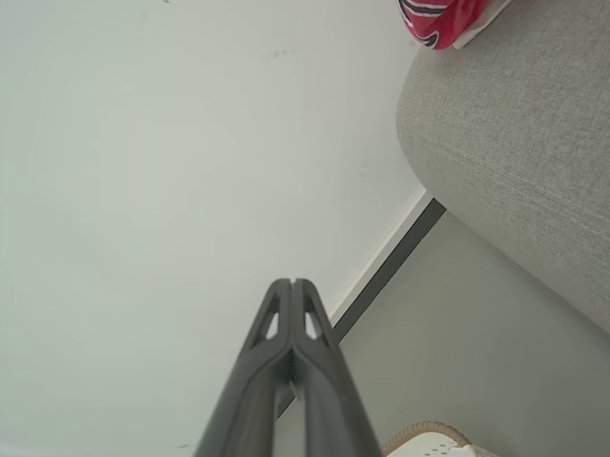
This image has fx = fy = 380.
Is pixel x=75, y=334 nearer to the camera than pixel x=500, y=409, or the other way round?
pixel x=500, y=409
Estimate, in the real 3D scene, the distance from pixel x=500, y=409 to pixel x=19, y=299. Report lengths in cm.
82.6 centimetres
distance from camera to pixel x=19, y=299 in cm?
65.5 centimetres
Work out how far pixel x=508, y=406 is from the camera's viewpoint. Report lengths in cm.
48.2 centimetres
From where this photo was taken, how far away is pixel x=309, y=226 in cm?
70.8 centimetres
